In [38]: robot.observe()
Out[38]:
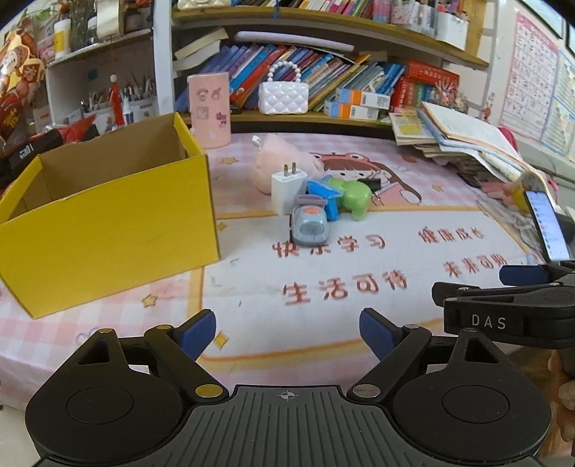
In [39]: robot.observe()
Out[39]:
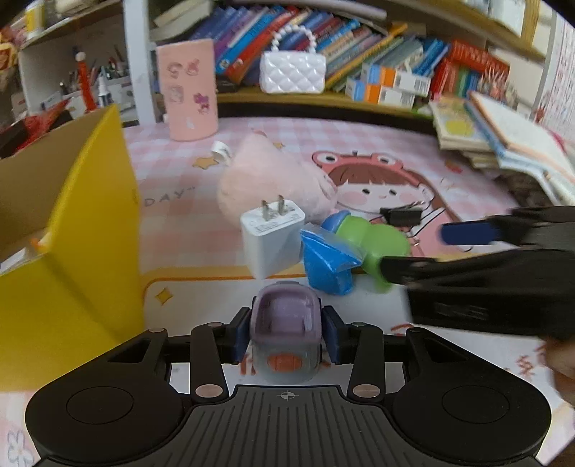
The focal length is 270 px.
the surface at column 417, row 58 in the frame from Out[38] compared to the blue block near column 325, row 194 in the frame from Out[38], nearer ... blue block near column 325, row 194 in the frame from Out[38]
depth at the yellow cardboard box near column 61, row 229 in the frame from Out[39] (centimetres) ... 8
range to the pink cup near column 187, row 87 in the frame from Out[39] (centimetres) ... 32
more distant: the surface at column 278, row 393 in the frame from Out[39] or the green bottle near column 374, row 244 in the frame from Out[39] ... green bottle near column 374, row 244 in the frame from Out[39]
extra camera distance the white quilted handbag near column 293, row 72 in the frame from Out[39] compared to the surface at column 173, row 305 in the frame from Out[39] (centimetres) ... 23
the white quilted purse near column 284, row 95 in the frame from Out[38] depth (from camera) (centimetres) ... 58
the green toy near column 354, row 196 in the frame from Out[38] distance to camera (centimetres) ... 33
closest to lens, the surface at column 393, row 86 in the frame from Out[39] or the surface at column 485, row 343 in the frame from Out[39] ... surface at column 485, row 343 in the frame from Out[39]
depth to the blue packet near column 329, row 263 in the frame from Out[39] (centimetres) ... 18
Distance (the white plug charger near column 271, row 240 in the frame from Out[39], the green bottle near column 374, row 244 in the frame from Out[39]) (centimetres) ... 8
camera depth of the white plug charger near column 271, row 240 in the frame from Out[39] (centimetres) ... 19
